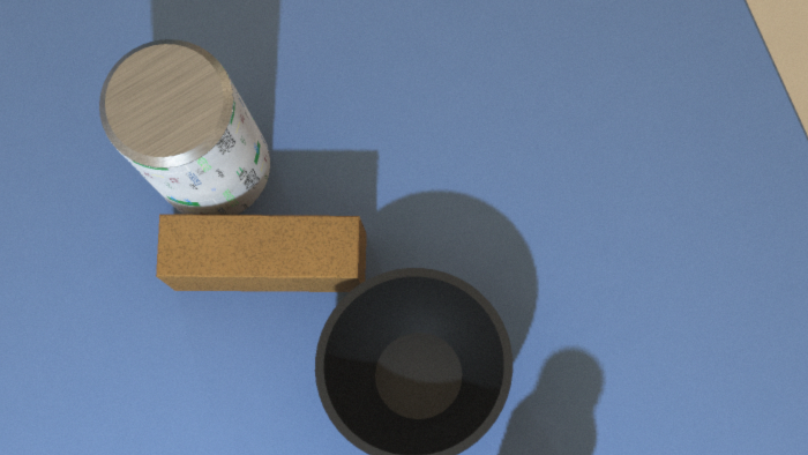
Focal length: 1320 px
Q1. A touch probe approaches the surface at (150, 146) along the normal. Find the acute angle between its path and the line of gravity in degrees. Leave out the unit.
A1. 0

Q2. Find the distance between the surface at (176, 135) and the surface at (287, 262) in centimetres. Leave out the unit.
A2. 10.1

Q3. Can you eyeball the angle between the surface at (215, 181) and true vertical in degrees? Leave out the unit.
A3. 0

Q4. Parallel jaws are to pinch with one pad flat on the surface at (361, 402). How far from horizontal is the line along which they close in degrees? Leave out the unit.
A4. 37

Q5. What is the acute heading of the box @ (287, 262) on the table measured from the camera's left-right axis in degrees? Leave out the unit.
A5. 1

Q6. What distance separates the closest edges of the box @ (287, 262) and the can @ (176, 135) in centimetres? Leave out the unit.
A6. 0.6

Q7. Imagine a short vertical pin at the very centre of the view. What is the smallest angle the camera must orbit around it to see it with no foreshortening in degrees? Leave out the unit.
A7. 77

